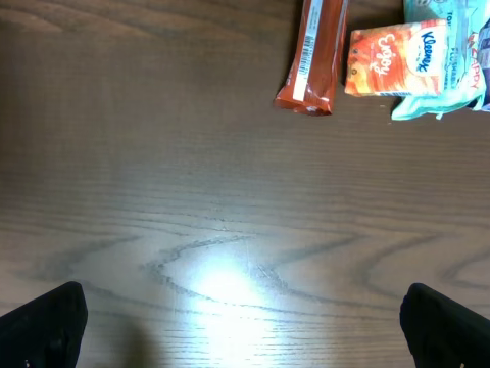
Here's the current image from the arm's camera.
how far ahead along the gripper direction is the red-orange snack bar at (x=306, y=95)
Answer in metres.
0.218 meters
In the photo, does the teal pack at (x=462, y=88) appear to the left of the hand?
no
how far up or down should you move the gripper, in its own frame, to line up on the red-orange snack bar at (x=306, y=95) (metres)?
0.016 meters up
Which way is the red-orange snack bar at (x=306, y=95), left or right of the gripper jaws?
right
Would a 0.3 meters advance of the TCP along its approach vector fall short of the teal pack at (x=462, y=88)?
no
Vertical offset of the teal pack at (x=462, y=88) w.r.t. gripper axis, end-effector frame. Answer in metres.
0.025 meters up
